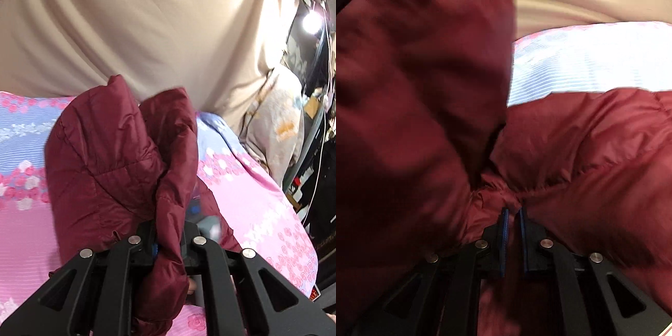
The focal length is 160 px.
1. Guess how far the point at (x=565, y=144) is from the lens. Use metres. Answer in JSON.
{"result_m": 0.114}
2. I want the depth gap: how far behind the point at (x=422, y=265) is the jacket at (x=605, y=160) (metres)? Answer in JSON.
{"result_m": 0.032}
3. I'd like the distance from the camera to the point at (x=508, y=185). Use metres. Answer in JSON.
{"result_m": 0.130}
